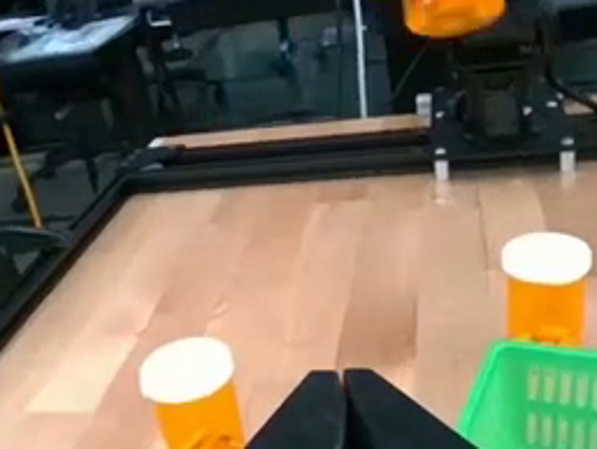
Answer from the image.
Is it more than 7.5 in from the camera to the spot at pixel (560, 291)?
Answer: Yes.
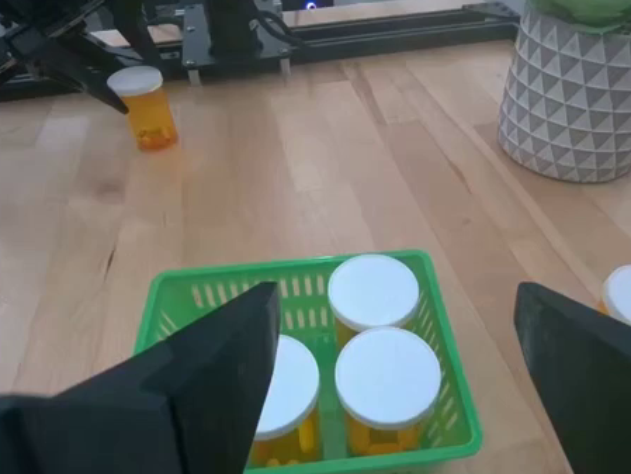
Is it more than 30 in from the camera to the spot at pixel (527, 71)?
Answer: No.
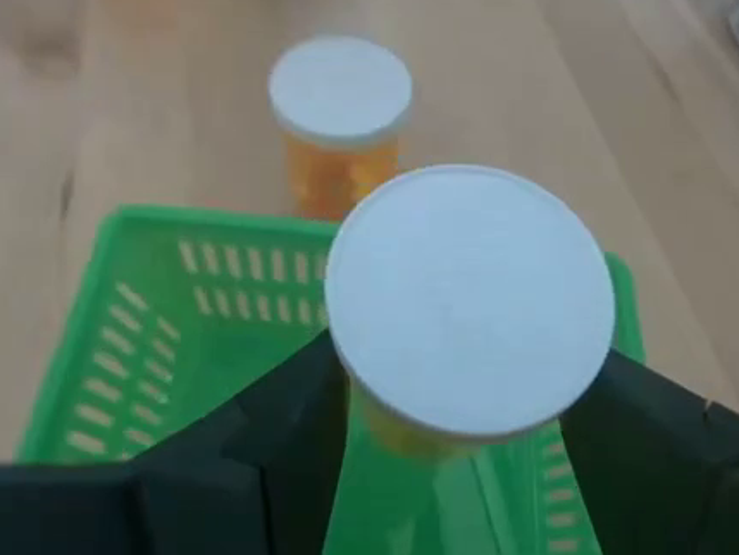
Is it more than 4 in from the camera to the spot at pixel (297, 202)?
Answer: Yes.
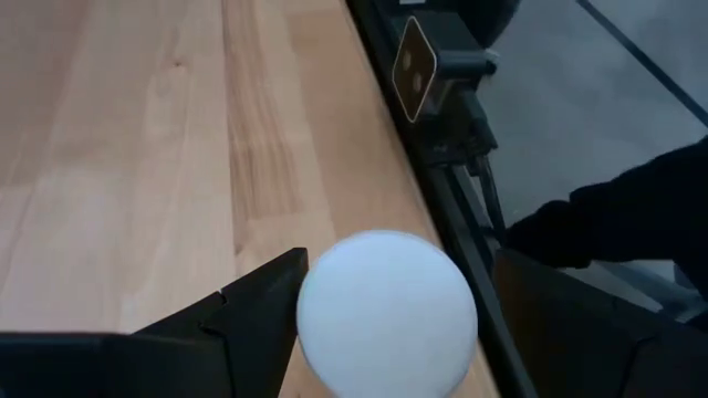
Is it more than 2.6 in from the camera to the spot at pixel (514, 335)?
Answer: Yes.
